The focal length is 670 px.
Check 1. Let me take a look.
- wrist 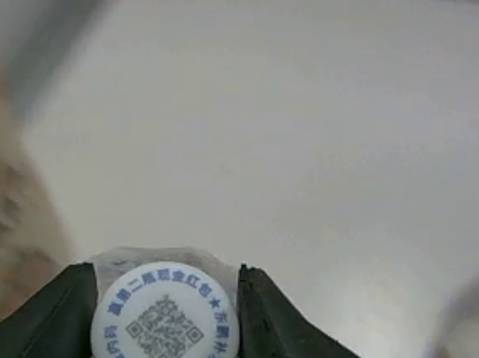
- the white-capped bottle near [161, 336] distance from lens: 12.4 centimeters
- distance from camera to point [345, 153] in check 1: 61.7 centimeters
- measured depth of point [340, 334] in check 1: 52.0 centimeters
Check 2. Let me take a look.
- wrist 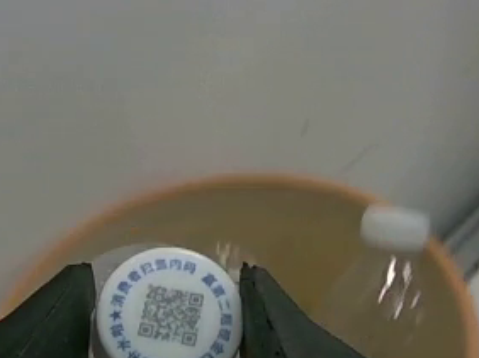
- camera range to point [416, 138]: 63.3 centimeters
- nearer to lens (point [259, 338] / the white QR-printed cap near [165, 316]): point [259, 338]
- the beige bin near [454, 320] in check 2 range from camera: 30.6 centimeters
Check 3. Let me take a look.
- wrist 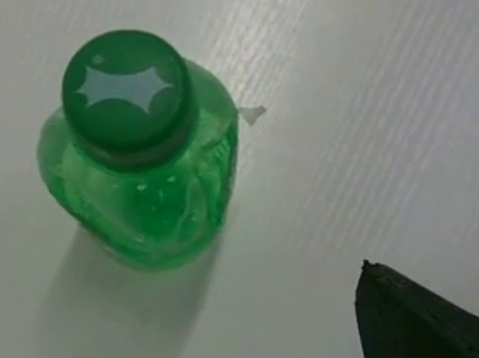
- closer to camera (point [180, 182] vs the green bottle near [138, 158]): the green bottle near [138, 158]
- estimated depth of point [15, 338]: 28.2 centimeters
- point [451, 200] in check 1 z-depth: 58.0 centimeters
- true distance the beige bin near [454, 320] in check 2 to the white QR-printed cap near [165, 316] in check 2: 21.4 centimeters
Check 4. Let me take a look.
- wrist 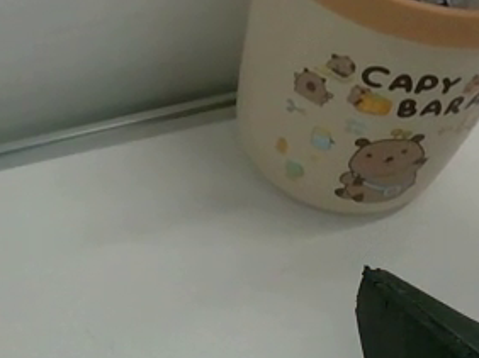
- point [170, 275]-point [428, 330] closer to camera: point [428, 330]
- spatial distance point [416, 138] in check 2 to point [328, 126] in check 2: 13.6 centimeters
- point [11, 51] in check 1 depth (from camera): 72.8 centimeters
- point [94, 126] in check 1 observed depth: 66.5 centimeters
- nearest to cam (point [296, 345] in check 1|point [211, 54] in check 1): point [296, 345] in check 1
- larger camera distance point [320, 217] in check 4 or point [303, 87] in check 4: point [320, 217] in check 4
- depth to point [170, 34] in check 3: 31.4 centimeters
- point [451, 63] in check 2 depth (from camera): 63.2 centimeters
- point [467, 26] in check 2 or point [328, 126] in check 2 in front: point [328, 126] in check 2
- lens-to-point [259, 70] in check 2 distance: 45.9 centimeters
